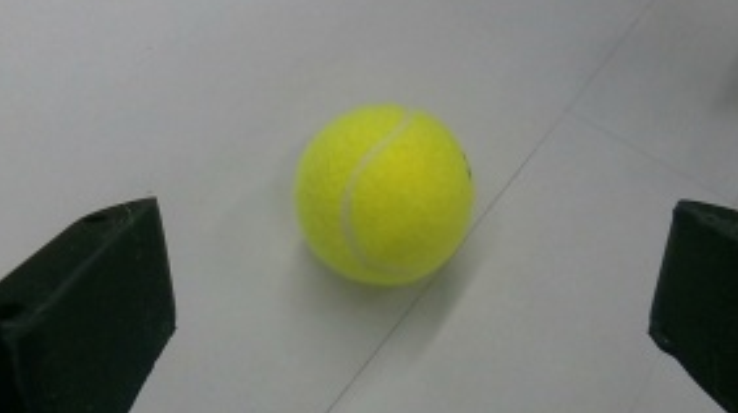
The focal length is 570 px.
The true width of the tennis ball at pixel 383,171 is 6.3 cm.
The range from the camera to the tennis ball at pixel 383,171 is 18.4 cm.
